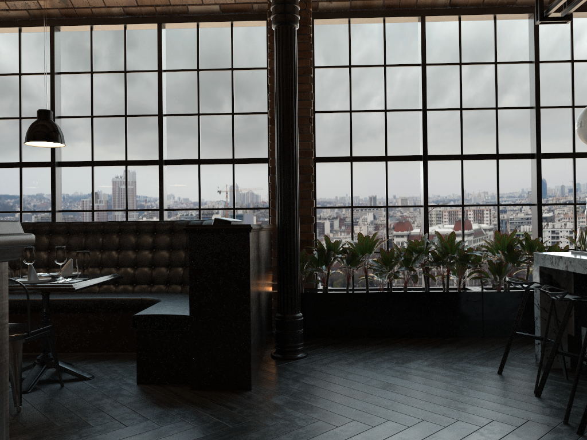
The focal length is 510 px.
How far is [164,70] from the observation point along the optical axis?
18.9 ft

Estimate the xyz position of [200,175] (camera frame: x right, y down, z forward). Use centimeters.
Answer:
(-105, -51, 574)

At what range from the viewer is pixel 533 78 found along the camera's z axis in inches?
220

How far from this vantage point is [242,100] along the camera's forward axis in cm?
574

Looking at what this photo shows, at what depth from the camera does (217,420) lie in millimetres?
2977

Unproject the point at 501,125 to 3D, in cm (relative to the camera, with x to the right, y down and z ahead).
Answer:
(230, -105, 564)

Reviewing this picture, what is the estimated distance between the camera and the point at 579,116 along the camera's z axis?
12.2ft

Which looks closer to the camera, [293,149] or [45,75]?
[293,149]

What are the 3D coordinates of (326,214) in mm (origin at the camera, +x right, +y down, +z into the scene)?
(369, -61, 5695)

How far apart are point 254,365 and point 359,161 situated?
9.21 ft

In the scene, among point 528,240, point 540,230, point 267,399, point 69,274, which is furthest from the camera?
point 540,230

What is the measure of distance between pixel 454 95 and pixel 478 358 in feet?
9.56

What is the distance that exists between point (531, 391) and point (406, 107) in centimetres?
331

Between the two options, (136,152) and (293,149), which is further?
(136,152)

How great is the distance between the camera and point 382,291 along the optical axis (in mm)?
5337

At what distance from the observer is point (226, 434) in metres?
2.78

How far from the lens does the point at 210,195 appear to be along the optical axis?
5.74 meters

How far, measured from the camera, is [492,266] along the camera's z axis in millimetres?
5169

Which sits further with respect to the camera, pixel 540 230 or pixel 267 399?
pixel 540 230

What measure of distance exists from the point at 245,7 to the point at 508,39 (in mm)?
2947

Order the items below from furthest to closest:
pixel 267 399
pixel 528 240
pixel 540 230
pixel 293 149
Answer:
pixel 540 230 > pixel 528 240 > pixel 293 149 > pixel 267 399

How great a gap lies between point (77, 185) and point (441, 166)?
411 cm

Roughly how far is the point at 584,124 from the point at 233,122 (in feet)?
11.5
